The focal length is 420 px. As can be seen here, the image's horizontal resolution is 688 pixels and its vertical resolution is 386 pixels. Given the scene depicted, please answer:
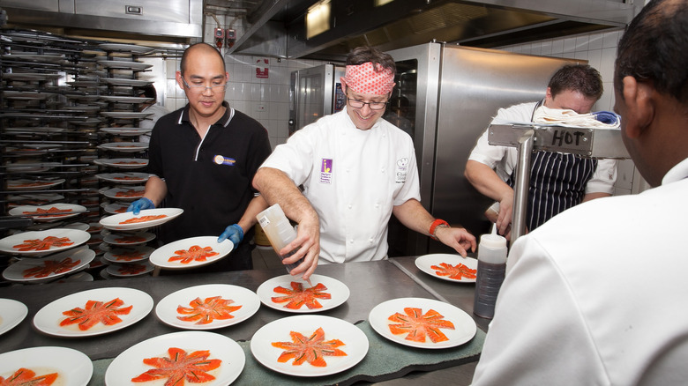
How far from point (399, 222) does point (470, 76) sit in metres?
1.03

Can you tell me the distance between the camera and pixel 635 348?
0.48 m

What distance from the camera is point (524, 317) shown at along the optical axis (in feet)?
1.81

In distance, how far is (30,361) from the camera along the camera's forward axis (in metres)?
0.97

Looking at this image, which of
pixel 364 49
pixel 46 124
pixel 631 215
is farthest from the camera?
pixel 46 124

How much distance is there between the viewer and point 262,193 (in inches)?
70.6

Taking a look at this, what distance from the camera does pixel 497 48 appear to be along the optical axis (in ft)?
11.3

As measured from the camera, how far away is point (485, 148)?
2395 mm

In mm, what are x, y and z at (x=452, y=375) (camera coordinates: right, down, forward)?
(263, 441, 1021)

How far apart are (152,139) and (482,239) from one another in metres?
1.99

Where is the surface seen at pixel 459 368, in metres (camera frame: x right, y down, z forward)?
(0.29, 0.44, 1.05)

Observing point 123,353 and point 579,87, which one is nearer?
point 123,353

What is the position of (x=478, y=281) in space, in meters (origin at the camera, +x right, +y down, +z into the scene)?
(0.41, 0.27, 1.29)

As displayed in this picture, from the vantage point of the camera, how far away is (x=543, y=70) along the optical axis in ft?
9.00

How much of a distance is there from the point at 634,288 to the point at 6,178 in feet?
10.6

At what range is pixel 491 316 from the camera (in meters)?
1.29

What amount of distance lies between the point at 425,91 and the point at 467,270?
123 cm

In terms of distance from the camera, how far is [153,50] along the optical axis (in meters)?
2.86

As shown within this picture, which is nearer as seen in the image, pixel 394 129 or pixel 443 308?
pixel 443 308

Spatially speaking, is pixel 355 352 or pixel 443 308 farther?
pixel 443 308

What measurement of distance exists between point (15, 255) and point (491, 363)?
80.6 inches

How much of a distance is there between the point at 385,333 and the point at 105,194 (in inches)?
97.0

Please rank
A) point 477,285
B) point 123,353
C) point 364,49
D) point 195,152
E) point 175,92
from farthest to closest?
point 175,92 > point 195,152 > point 364,49 > point 477,285 > point 123,353
